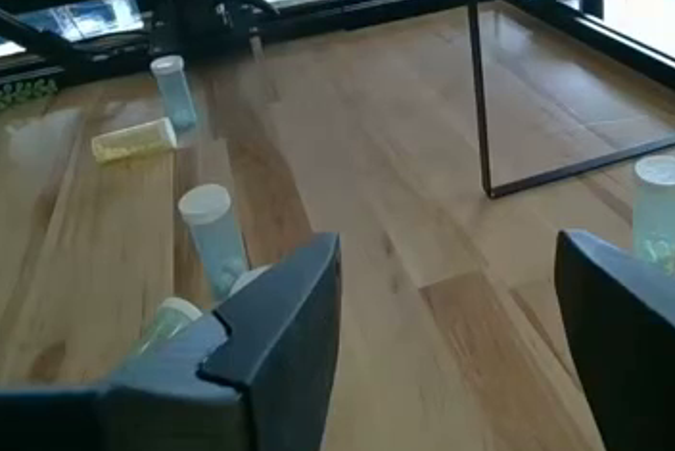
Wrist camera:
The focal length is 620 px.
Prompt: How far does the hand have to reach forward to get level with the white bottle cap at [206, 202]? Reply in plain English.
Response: Still 205 mm.

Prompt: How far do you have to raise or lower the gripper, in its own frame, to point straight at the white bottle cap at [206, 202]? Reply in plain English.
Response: It's 88 mm down.

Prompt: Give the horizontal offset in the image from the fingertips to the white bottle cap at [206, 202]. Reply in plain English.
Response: 115 mm to the left, roughly.

